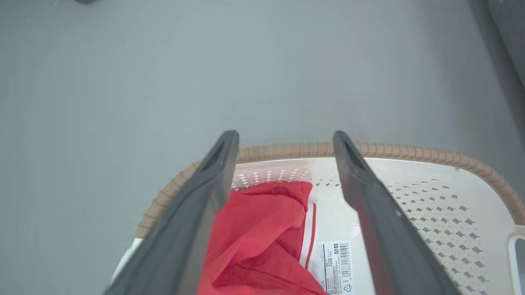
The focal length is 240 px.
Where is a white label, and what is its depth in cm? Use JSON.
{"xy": [334, 272], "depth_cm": 28.4}
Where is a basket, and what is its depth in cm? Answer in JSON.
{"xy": [459, 203], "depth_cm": 22.7}
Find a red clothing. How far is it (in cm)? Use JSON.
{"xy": [251, 266], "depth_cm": 21.4}
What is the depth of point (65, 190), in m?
0.282
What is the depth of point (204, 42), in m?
0.363
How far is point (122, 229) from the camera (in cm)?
27.9
